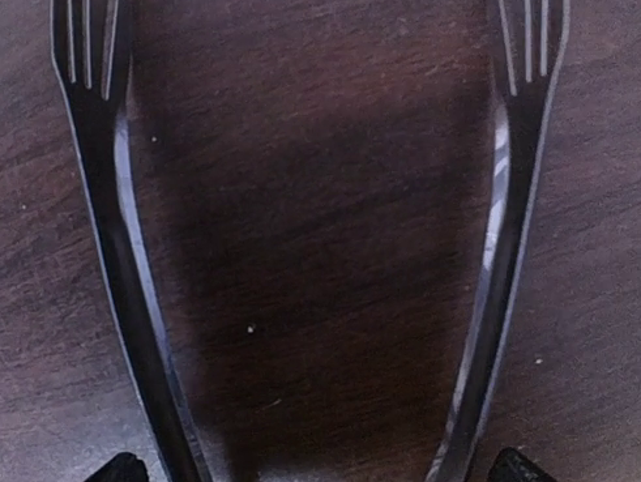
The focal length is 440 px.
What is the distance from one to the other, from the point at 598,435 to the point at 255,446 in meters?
0.098

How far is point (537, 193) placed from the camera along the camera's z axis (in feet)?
0.341

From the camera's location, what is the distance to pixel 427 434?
0.347 ft

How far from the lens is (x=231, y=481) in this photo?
0.108 m

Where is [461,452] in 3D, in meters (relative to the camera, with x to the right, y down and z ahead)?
(0.038, 0.056, 0.105)

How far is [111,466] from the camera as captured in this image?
0.081 meters

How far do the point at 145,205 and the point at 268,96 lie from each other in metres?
0.042

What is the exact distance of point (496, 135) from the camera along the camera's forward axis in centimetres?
10.5

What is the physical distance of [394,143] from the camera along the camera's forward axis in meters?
0.106

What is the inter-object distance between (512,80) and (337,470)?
0.370ft

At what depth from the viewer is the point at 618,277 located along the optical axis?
10.3cm

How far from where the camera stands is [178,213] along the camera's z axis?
0.109 m

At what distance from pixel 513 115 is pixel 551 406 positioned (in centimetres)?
7.8

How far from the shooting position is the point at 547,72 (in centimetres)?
10.4

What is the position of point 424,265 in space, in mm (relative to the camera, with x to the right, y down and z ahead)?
(25, 6, 106)

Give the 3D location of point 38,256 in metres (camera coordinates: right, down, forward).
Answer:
(-0.082, 0.004, 0.111)

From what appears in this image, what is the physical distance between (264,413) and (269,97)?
0.081 m

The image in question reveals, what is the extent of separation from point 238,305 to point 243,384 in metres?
0.021
